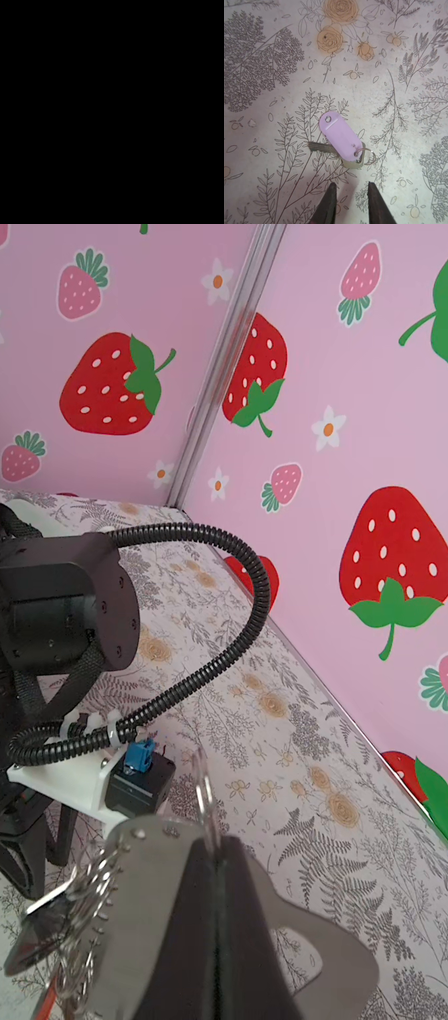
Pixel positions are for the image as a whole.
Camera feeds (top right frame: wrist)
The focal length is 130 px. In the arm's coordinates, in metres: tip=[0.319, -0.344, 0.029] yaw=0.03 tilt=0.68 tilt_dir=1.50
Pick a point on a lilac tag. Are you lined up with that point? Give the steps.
Lilac tag: pixel (341, 142)
Spot straight below the gripper: (350, 182)
Offset right in the picture ~ -0.009 m
Offset up in the picture ~ 0.034 m
Picture right, in the arm's axes = (cos(yaw), sin(yaw)) = (cos(0.03), sin(0.03)) = (1.000, 0.030)
Picture up, in the arm's axes = (-sin(yaw), cos(yaw)) = (-0.030, 1.000)
Move = offset right * picture right + offset up * picture up = -0.009 * (1.000, 0.030) + 0.034 * (-0.030, 1.000) = (-0.010, 0.034) m
New position = tip + move = (0.319, -0.344) + (-0.010, 0.034) = (0.309, -0.310) m
Length of the move = sqrt((-0.010)**2 + 0.034**2) = 0.035 m
Lined up (within 0.02 m)? 0.035 >= 0.02, so no
